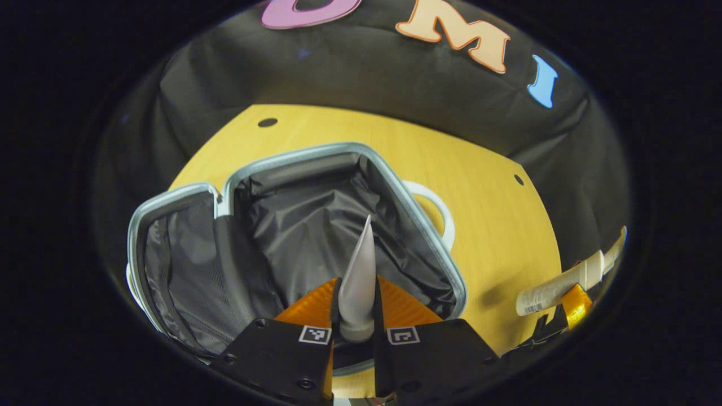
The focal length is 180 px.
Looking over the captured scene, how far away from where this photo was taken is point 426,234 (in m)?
0.201

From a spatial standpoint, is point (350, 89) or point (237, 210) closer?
point (237, 210)

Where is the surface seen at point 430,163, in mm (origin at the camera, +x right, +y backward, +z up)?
(173, -414, 120)

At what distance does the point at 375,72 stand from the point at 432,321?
53.5 cm

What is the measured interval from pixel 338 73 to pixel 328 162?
0.321 meters

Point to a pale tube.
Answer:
(361, 270)

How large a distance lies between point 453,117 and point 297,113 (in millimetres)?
476

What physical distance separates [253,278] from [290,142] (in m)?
0.332

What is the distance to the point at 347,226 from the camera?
27.0 cm

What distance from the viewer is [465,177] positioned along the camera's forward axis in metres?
0.411

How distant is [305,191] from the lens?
285mm

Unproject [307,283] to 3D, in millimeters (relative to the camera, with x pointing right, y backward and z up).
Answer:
(-71, -210, -115)

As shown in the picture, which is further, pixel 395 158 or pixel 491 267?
pixel 395 158

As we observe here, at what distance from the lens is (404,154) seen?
41.4 cm

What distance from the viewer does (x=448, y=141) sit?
495 millimetres

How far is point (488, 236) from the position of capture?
0.311 metres

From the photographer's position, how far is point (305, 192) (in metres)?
0.285

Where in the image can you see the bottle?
(564, 282)

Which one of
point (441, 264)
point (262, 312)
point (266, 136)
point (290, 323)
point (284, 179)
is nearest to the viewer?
point (290, 323)

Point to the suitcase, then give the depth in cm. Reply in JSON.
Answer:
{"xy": [294, 237], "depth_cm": 24.2}
